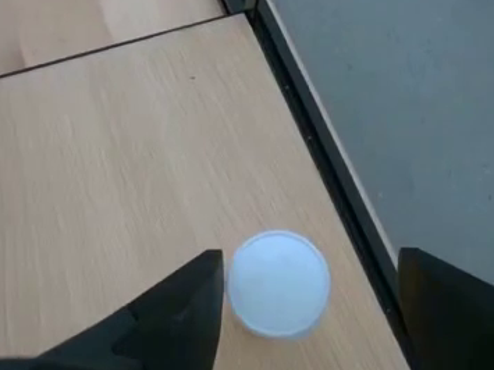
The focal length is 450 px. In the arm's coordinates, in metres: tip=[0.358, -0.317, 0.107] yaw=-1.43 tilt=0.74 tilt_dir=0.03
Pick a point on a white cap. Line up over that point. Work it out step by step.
White cap: at (279, 276)
Spot straight below the gripper: (308, 269)
Gap right in the image: about -0.007 m
Gap up in the image: about -0.002 m
Image right, in the arm's axes = (cos(yaw), sin(yaw)) = (cos(-1.43), sin(-1.43)) = (0.140, -0.990)
Image up, in the arm's axes = (-sin(yaw), cos(yaw)) = (0.990, 0.140)
Move = gap right * image right + gap up * image up = -0.007 * (0.140, -0.990) + (-0.002) * (0.990, 0.140) = (-0.003, 0.007) m
New position = tip + move = (0.358, -0.317) + (-0.003, 0.007) = (0.355, -0.310) m
Length of the move = sqrt((-0.003)^2 + 0.007^2) = 0.008 m
Lined up already (within 0.02 m)? 0.008 < 0.02, so yes
